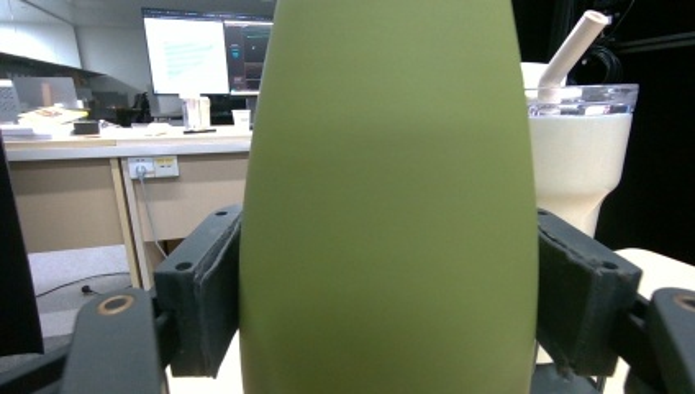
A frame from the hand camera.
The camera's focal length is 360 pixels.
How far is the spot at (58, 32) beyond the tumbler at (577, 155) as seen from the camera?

371 centimetres

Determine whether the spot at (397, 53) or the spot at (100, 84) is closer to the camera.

The spot at (397, 53)

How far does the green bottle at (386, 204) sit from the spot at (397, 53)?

3 centimetres

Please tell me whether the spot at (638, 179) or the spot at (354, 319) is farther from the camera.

The spot at (638, 179)

